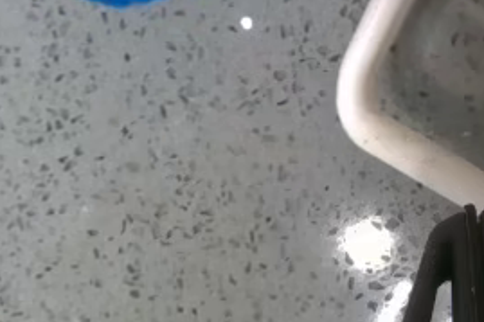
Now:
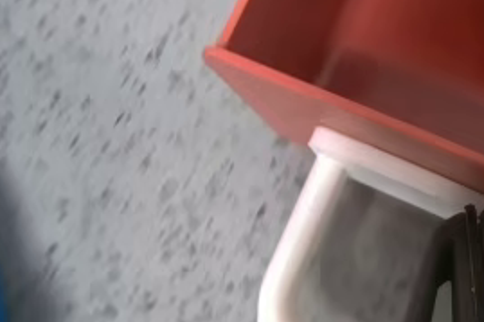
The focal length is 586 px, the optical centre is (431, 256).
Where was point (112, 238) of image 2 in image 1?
out of view
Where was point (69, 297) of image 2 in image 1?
out of view
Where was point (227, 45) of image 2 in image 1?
out of view
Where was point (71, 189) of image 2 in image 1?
out of view
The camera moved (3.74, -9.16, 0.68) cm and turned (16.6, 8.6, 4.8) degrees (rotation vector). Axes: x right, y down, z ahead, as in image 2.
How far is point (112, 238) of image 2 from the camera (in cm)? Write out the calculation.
In image 1: out of view, so can't triangulate
Estimated depth ≈ 17.6 cm
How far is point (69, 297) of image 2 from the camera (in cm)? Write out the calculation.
In image 1: out of view, so can't triangulate
Estimated depth ≈ 17.5 cm
